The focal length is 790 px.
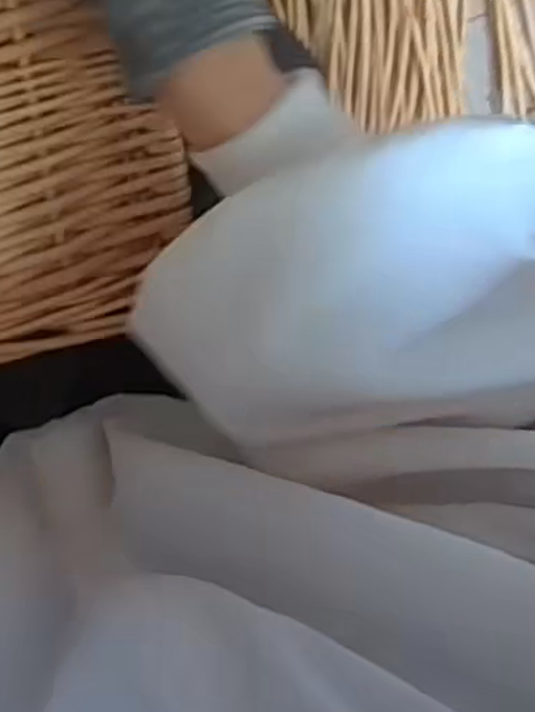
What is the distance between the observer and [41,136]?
0.382 meters

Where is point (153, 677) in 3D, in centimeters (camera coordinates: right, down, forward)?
(-4.2, 11.4, 28.0)

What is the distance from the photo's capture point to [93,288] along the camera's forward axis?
42.9cm

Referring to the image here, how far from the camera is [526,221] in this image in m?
0.324

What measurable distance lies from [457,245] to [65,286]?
0.716 ft

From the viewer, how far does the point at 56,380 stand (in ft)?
1.730

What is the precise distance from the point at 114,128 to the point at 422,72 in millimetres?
592

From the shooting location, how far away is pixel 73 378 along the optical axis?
0.534m

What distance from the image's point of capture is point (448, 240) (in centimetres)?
29.6

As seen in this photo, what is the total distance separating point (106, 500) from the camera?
40.8 centimetres

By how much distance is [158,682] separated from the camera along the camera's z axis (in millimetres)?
279

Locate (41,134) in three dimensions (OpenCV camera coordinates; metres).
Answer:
(-0.114, -0.111, 0.381)

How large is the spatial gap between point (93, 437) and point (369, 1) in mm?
634

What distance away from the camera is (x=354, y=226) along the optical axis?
0.280m

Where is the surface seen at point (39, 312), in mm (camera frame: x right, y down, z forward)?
(-128, -24, 427)
